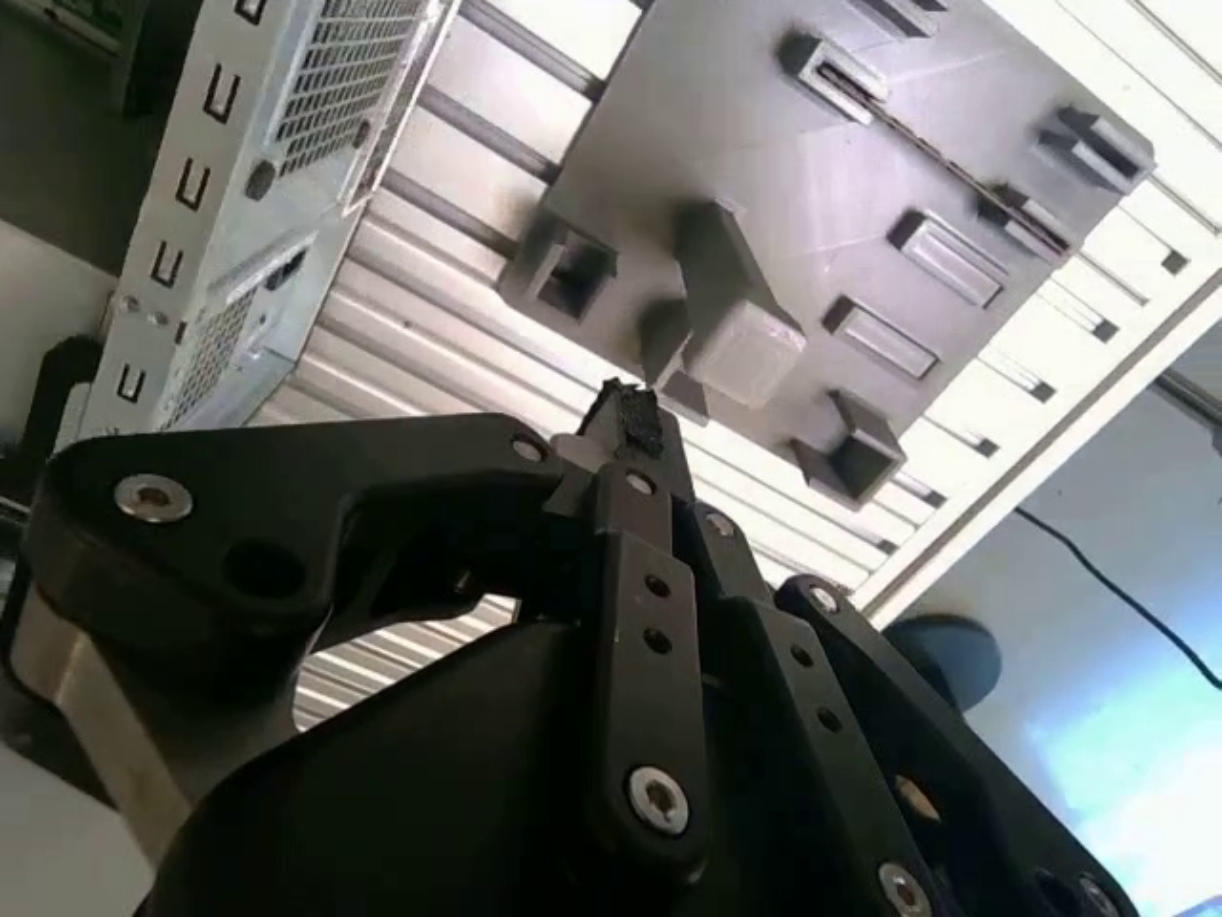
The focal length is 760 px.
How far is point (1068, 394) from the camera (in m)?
0.388
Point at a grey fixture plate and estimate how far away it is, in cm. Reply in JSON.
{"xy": [697, 119], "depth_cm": 31.4}
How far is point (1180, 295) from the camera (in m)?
0.358
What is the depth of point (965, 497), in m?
0.422
